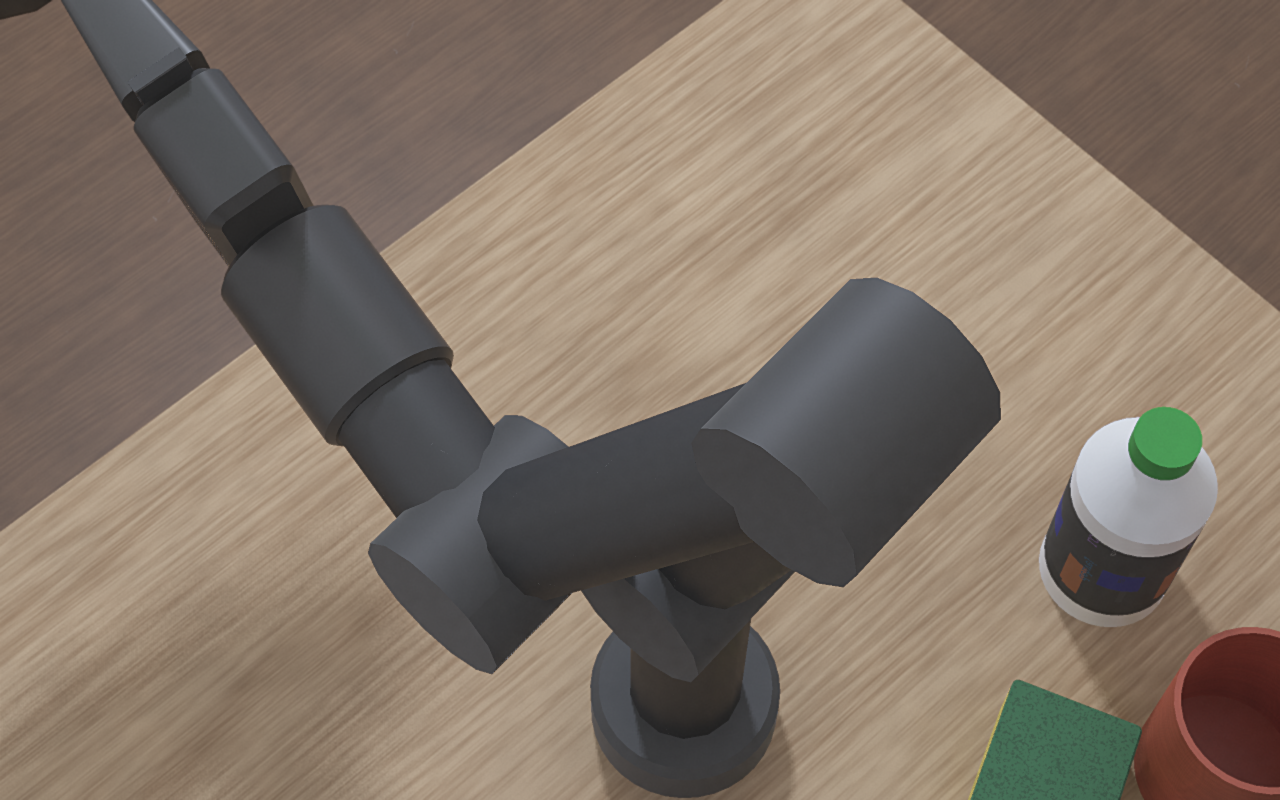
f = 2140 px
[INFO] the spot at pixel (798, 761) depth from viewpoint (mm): 1014
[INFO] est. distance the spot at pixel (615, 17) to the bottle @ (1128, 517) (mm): 1255
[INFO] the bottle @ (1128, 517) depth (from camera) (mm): 956
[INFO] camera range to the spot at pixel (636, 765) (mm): 980
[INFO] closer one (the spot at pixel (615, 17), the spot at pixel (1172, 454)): spot at pixel (1172, 454)
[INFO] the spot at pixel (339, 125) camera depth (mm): 2046
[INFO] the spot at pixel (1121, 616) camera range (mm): 1035
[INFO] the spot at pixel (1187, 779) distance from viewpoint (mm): 949
